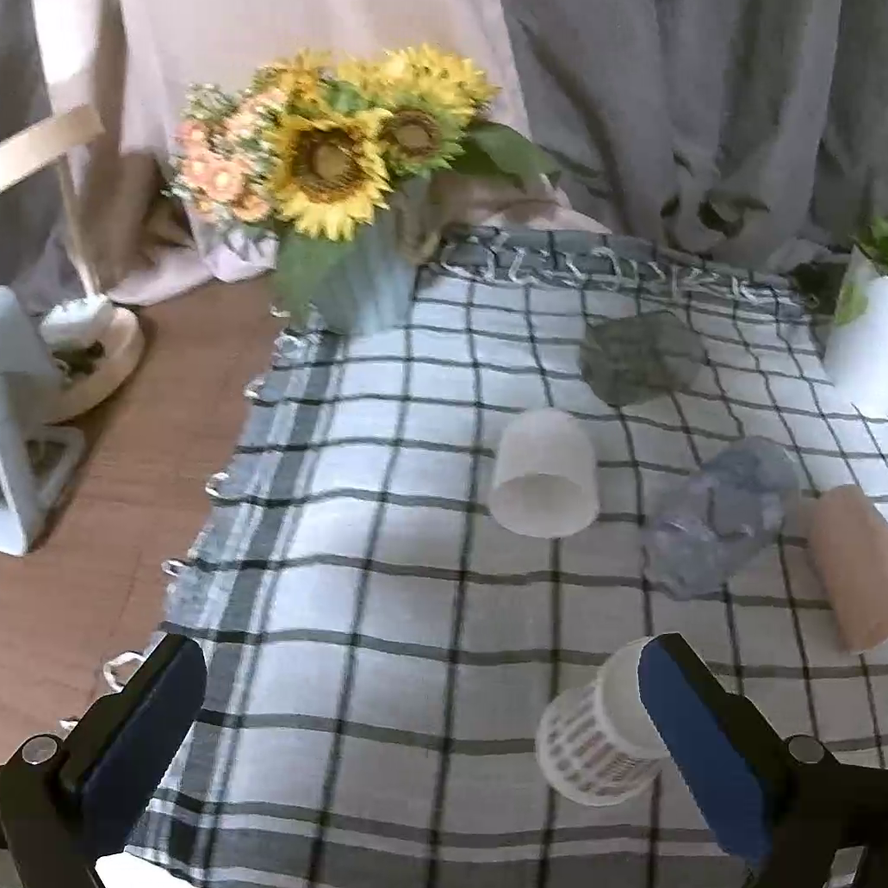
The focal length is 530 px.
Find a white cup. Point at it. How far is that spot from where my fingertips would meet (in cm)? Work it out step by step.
Where the fingertips would meet: at (421, 626), depth: about 13.1 cm
White cup: at (545, 457), depth: about 30.6 cm
Forward = object depth - fingertip depth = 30.6 - 13.1 = 17.5 cm
Right of the fingertips: about 7.3 cm
Down from the fingertips: about -5.3 cm
Distance = sqrt(forward^2 + right^2 + down^2) = sqrt(17.5^2 + 7.3^2 + (-5.3)^2) = 19.7 cm
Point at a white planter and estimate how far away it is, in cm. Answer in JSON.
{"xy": [860, 363], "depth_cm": 39.4}
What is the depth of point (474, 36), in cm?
36.6
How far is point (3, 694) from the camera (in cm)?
27.6
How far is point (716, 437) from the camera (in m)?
0.398
